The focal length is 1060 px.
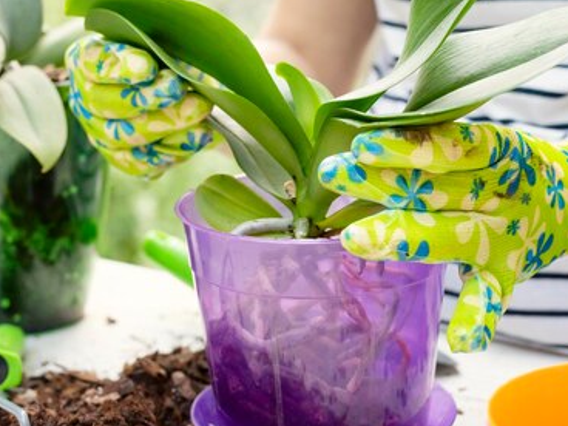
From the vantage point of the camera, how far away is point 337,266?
0.59m

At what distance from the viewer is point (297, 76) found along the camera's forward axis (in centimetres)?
62

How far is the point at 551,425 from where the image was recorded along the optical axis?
51 centimetres

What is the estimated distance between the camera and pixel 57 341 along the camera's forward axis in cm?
88

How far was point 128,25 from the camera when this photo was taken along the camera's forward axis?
0.59 meters

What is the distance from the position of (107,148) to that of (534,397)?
336 millimetres

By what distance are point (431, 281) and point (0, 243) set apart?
1.28 feet

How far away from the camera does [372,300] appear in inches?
23.7

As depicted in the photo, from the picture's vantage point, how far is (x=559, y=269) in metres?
0.94

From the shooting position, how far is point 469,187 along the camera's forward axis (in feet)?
1.86

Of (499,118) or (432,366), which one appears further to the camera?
(499,118)

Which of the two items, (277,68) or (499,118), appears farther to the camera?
(499,118)

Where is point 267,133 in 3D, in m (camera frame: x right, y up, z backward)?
(-0.01, 0.05, -0.62)

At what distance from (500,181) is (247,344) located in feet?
0.57

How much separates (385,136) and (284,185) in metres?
0.12

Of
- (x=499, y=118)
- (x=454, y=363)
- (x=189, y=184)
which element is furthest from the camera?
(x=189, y=184)

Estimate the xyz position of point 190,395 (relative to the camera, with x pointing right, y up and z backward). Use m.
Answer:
(-0.07, -0.13, -0.75)

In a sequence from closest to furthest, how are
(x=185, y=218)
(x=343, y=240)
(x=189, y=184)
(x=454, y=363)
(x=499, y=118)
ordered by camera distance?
(x=343, y=240)
(x=185, y=218)
(x=454, y=363)
(x=499, y=118)
(x=189, y=184)

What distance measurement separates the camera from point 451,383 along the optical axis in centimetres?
80

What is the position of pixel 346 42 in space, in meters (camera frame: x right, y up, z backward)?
(0.07, 0.18, -1.13)

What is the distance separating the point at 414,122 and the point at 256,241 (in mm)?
112

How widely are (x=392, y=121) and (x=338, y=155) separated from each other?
4 cm

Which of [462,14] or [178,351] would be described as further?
[178,351]
